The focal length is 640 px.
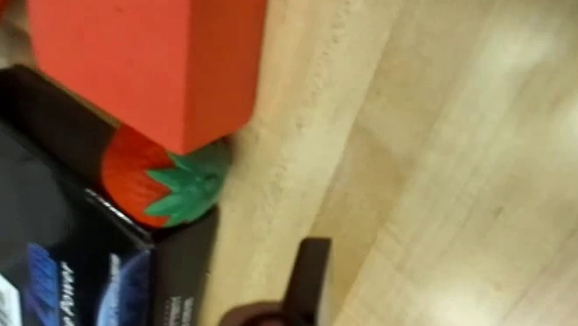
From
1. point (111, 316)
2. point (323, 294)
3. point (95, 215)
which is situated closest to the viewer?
point (323, 294)

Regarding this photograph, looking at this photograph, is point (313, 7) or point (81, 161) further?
point (81, 161)

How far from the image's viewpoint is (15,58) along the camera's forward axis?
1.180 feet

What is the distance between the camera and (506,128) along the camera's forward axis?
18.6cm

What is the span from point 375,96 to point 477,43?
0.043 meters

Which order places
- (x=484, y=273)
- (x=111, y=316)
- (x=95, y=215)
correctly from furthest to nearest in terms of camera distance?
(x=111, y=316) > (x=95, y=215) > (x=484, y=273)

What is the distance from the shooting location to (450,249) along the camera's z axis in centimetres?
21.8

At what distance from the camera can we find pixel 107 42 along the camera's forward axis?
0.236 m

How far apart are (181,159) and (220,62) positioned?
0.045 meters

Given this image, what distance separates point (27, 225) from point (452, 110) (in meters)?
0.231

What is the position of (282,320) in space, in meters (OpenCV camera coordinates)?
(-0.001, 0.028, 0.115)

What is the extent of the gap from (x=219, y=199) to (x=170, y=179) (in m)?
0.047

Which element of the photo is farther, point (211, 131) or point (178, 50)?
point (211, 131)

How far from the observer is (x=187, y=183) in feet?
0.828

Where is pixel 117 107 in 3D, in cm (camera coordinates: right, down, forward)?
(-6.2, -2.0, 25.0)

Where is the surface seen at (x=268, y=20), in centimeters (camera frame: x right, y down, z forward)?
(-0.7, -5.0, 23.1)

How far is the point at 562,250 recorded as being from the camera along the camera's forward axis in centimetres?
18.9

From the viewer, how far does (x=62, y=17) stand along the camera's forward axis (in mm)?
246

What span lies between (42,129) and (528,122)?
22.5 centimetres

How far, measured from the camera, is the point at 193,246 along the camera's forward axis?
0.292 m

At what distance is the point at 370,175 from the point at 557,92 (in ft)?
0.254

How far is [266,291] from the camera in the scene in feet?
0.977

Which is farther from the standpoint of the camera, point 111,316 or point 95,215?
point 111,316
